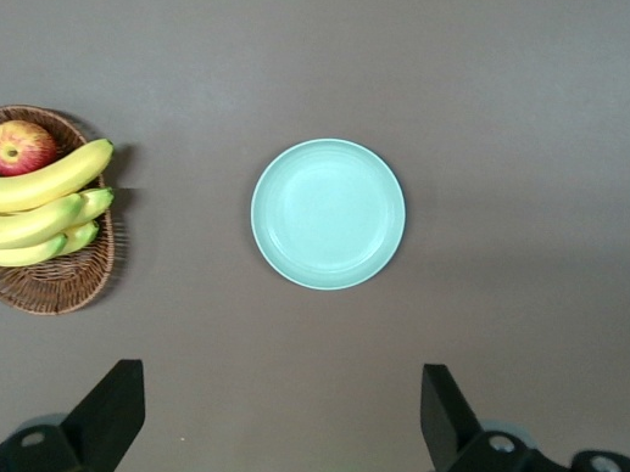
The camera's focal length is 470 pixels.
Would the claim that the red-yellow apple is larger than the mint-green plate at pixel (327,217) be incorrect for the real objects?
yes
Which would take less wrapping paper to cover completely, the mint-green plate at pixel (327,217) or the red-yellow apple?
the red-yellow apple
